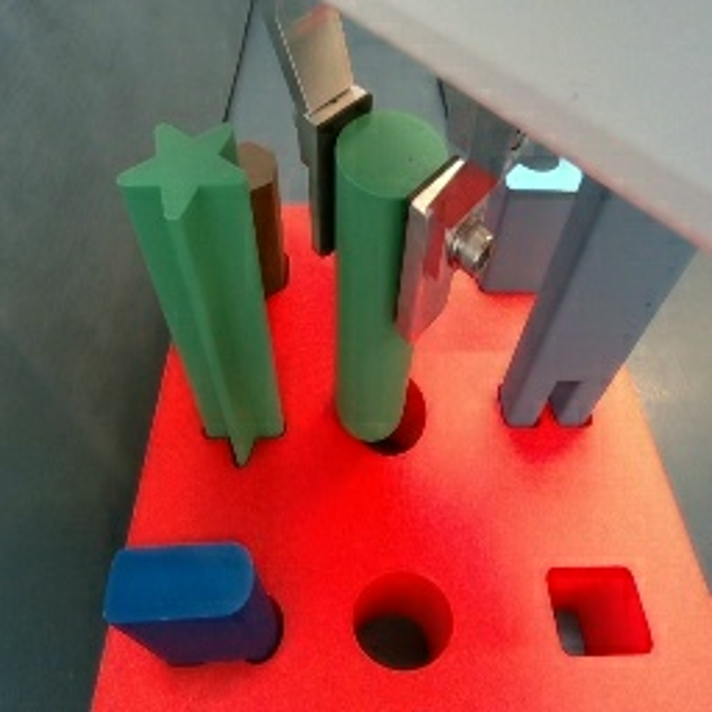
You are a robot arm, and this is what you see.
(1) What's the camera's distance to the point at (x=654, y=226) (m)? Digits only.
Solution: 0.133
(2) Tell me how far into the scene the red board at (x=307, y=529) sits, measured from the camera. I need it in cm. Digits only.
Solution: 17.8
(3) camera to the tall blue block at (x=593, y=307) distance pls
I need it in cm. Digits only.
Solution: 15.5
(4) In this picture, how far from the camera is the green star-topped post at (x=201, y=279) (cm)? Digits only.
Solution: 12.8
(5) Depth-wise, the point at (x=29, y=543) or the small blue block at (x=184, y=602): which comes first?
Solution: small blue block at (x=184, y=602)
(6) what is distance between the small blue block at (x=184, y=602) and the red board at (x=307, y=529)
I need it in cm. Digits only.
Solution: 6.7
